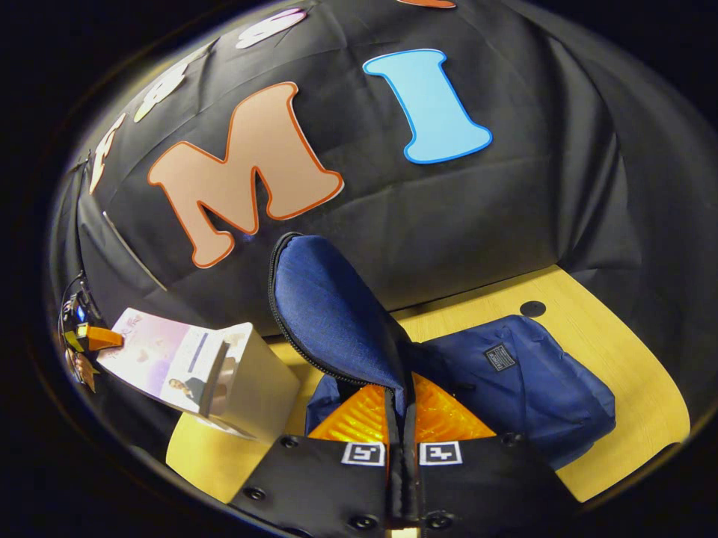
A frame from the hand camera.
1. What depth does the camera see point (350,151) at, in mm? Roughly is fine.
Around 412 millimeters.
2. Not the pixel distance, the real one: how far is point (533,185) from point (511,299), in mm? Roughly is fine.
Around 308 millimeters.
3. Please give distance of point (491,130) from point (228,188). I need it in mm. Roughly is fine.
Around 531 millimeters.
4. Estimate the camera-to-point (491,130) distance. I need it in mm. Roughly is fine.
Around 365 millimeters.
